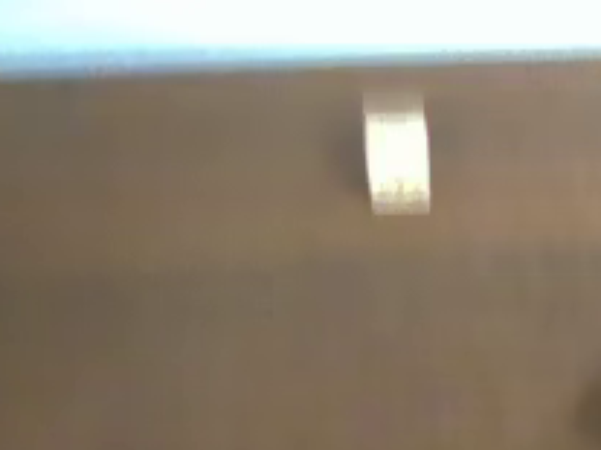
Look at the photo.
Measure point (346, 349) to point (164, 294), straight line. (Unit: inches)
3.9 inches
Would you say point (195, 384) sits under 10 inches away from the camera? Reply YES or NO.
NO
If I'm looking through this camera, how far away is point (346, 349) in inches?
17.7 inches
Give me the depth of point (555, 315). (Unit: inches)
17.4 inches
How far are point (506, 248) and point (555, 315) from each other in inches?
1.9 inches
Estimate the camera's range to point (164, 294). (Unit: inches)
19.1 inches
